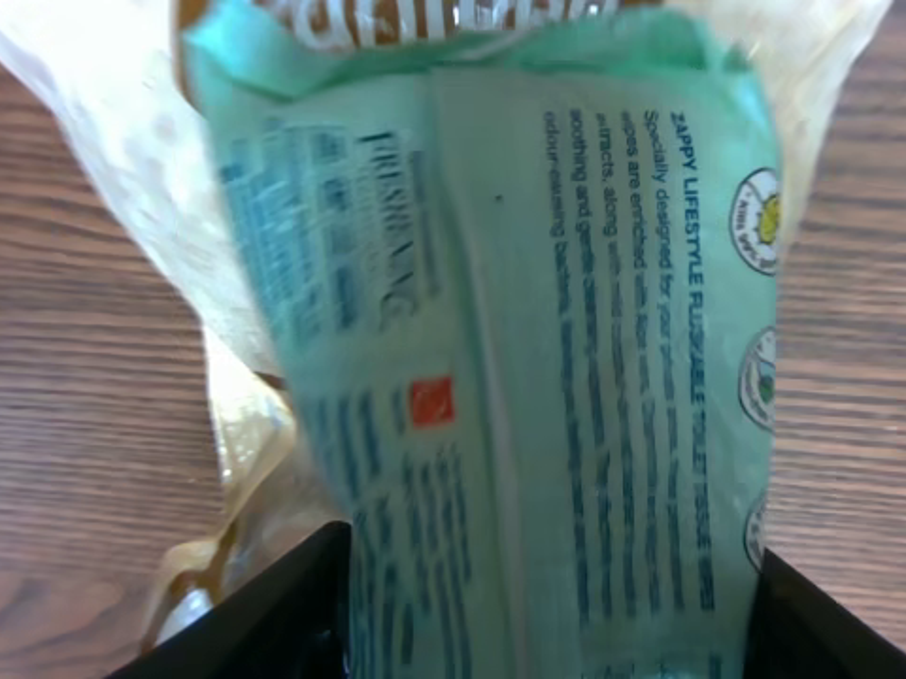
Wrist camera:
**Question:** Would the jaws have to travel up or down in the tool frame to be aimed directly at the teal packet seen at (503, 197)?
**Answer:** Up.

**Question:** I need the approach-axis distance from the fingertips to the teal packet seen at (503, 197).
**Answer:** 0.3 in.

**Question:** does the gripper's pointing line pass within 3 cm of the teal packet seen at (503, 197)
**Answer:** no

